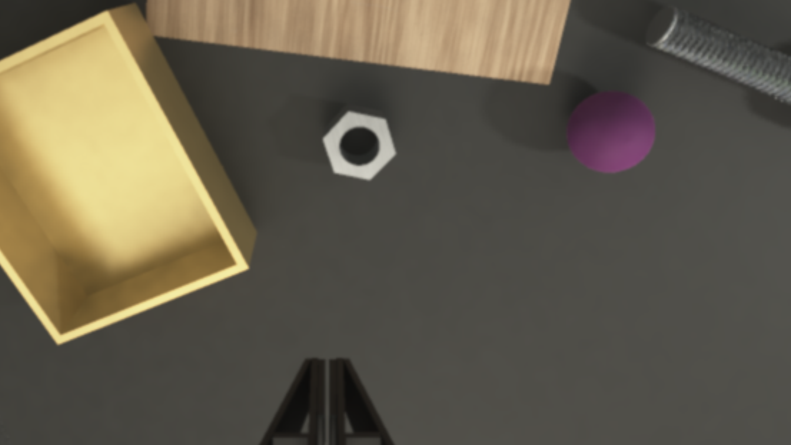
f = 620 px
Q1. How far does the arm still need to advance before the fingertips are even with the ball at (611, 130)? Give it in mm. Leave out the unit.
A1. 138

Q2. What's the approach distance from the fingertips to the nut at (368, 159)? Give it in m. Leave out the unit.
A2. 0.164

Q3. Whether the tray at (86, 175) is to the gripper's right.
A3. no

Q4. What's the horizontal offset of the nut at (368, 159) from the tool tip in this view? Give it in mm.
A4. 21 to the right

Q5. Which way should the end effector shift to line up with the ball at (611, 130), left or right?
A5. right

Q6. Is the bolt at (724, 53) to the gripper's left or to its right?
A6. right

